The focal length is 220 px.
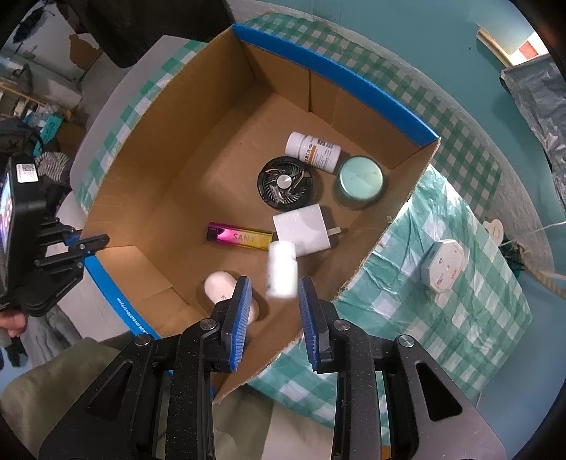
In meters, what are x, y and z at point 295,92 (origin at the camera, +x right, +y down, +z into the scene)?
(0.025, -0.160, 0.219)

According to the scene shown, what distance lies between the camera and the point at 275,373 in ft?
0.829

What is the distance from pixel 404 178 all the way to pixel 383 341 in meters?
0.136

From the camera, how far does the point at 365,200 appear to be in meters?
0.178

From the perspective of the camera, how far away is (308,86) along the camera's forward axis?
0.625 ft

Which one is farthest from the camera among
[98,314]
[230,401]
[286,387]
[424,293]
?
[98,314]

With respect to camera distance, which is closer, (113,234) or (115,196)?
(115,196)

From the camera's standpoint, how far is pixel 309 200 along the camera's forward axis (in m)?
0.228

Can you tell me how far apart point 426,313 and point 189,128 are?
38.6 centimetres

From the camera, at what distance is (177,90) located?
0.566 ft

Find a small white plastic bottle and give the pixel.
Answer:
(281, 271)

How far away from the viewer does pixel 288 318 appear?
0.637 ft

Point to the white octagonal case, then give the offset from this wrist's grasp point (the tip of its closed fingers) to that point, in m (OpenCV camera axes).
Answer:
(442, 271), offset (0.204, 0.015, 0.074)

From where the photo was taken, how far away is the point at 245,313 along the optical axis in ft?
0.320

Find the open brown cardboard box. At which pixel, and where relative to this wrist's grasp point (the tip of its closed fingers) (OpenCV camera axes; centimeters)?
[149,198], offset (-16.5, -7.7, 12.2)

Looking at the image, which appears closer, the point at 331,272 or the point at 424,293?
the point at 331,272

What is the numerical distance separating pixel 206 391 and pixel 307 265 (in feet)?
0.674

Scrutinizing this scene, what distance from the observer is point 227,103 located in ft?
0.825

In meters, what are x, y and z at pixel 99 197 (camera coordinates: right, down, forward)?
(-0.182, -0.033, 0.173)

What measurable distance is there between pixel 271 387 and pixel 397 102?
0.361 m
